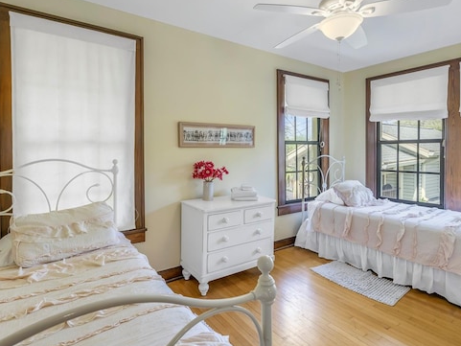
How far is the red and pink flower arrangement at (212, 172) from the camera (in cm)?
278.9
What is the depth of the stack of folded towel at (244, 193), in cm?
278.1
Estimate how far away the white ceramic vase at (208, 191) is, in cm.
275.0
